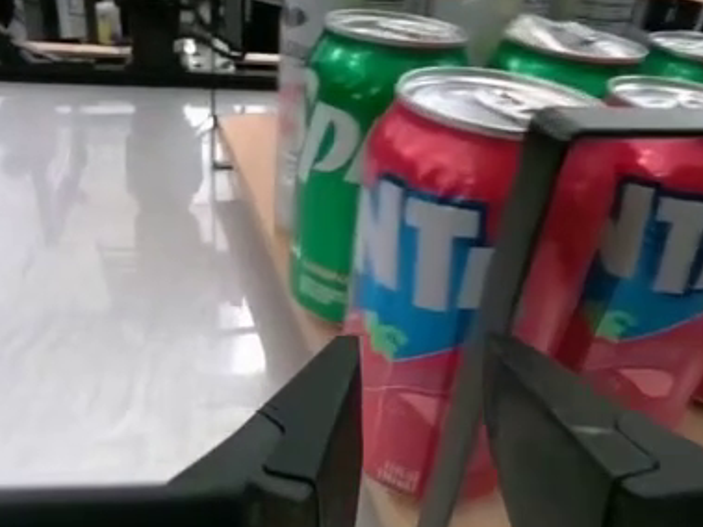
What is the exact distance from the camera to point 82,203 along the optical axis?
16.81 inches

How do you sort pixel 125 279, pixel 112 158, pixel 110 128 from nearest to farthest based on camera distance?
pixel 125 279
pixel 112 158
pixel 110 128

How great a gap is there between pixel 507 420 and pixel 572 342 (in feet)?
0.372

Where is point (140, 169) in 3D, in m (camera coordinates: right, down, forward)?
(-0.171, -0.076, 0.489)

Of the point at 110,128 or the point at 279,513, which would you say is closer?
the point at 279,513

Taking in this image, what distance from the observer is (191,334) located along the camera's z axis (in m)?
0.312

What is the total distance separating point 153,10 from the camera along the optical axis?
65.5 centimetres

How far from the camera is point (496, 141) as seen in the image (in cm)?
13.2

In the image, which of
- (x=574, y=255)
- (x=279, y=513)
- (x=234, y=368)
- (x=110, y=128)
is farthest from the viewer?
(x=110, y=128)

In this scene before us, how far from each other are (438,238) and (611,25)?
220 mm

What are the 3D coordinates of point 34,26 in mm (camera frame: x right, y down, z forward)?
(-1060, -790, 2020)

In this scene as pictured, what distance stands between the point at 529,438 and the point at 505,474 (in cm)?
1.3

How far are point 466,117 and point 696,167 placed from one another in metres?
0.067

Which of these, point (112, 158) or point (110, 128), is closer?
point (112, 158)

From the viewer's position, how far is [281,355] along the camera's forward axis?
0.305 m

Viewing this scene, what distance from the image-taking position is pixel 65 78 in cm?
67.3

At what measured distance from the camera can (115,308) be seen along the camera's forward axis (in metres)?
0.325

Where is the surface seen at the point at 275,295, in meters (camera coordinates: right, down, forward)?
(-0.044, 0.019, 0.349)

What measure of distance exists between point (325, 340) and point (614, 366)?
114 millimetres

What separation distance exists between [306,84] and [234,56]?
0.581 meters

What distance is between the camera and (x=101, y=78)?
68.4 centimetres

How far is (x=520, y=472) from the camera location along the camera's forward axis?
3.23 inches

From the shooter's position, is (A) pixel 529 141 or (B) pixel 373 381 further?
(B) pixel 373 381
